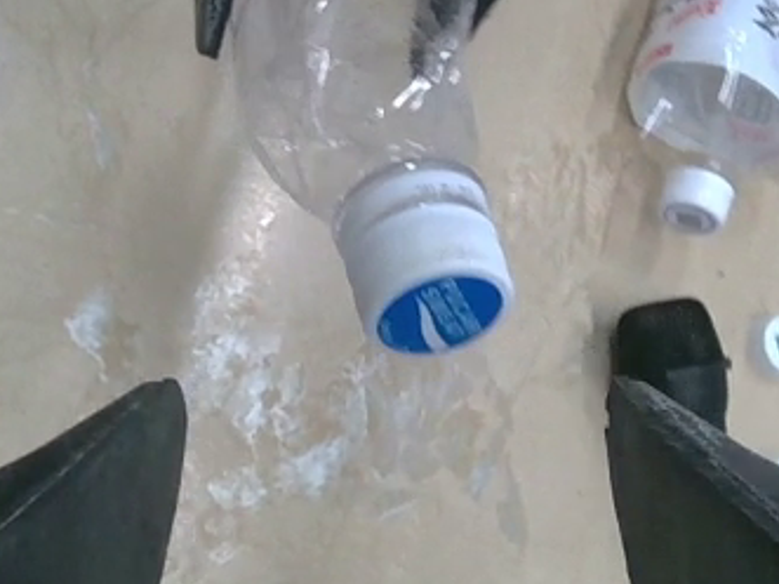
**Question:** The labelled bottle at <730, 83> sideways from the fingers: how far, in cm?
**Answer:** right: 14.4 centimeters

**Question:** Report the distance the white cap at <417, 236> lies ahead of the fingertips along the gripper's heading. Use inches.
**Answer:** 1.3 inches

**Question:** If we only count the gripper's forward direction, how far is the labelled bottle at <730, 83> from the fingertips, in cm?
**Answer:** 24.5 centimeters

